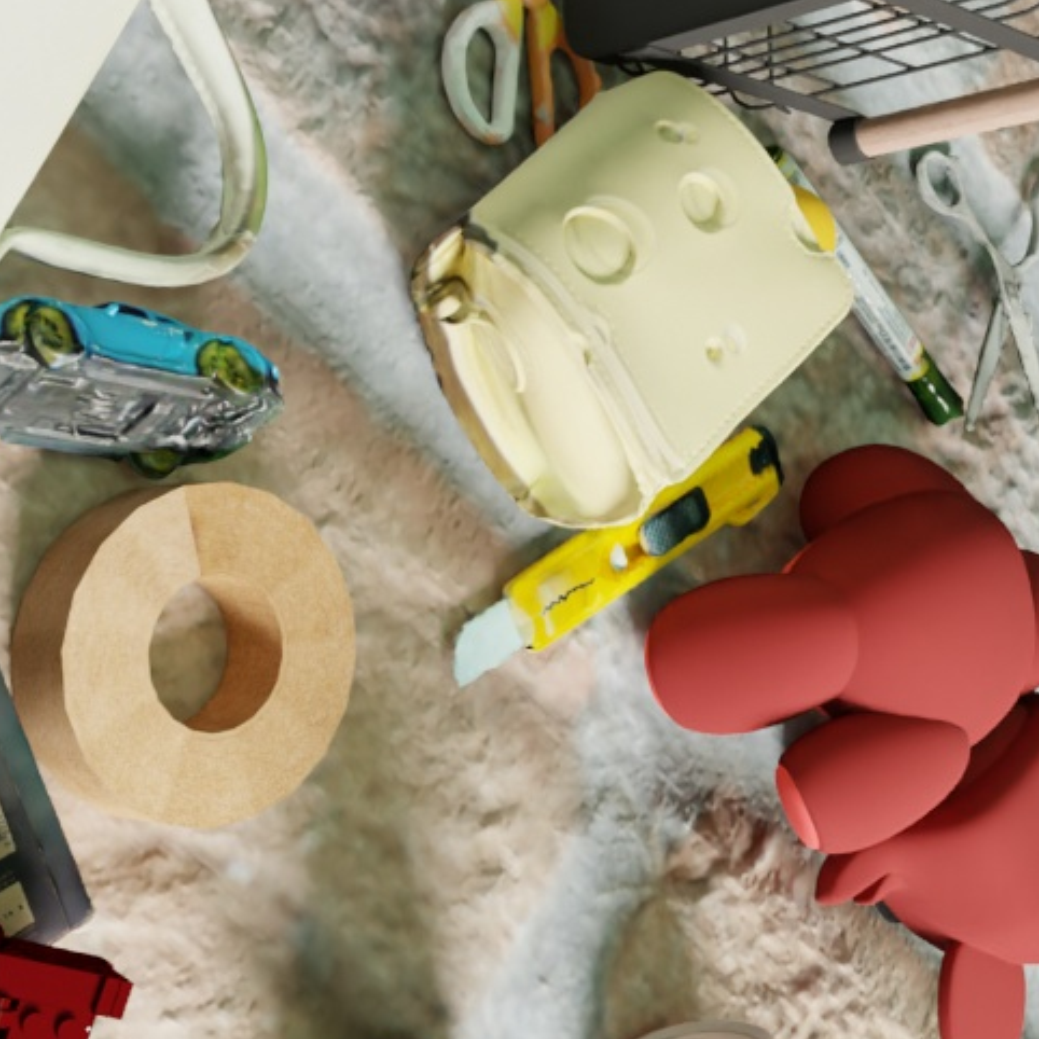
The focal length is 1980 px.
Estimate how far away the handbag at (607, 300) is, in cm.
64.3
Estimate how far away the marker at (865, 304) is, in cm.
78.3
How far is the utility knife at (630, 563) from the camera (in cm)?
68.4
